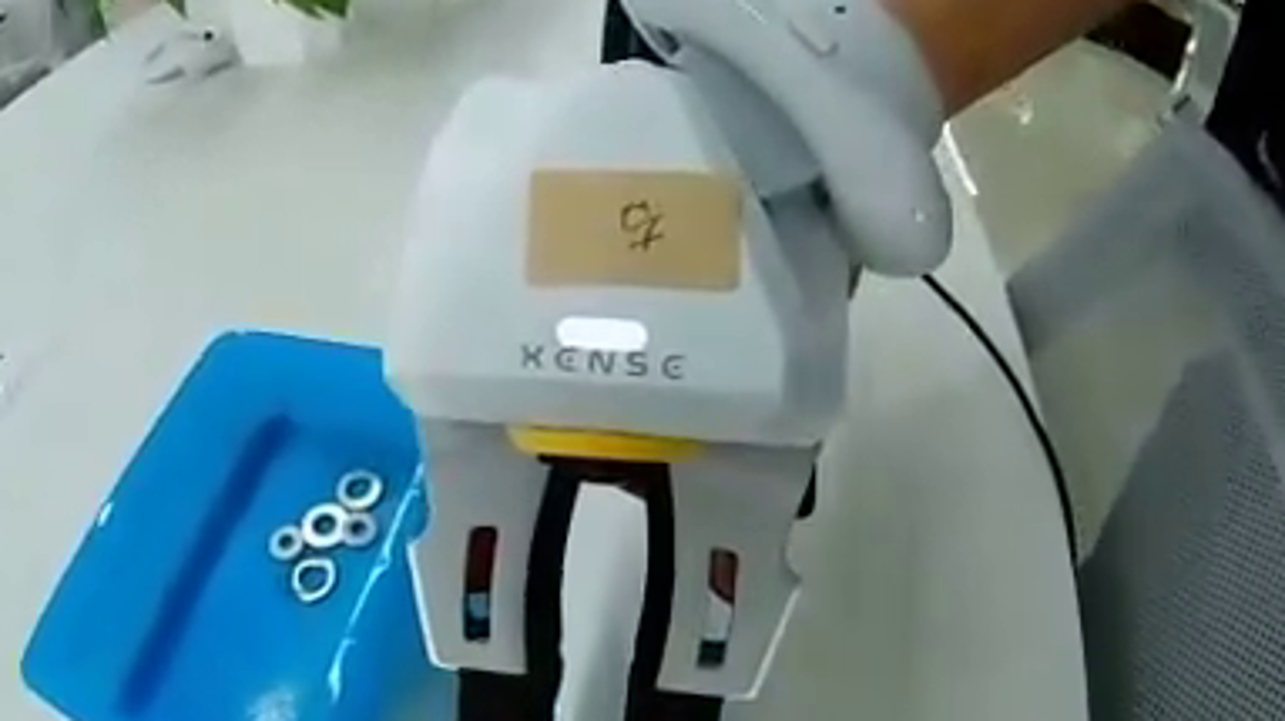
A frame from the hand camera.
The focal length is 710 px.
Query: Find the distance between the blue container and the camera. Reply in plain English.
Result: 23.7 centimetres or so.
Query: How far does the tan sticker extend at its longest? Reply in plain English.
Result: Looks like 2.5 centimetres.
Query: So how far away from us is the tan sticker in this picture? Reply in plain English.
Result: The depth is 8.1 centimetres.
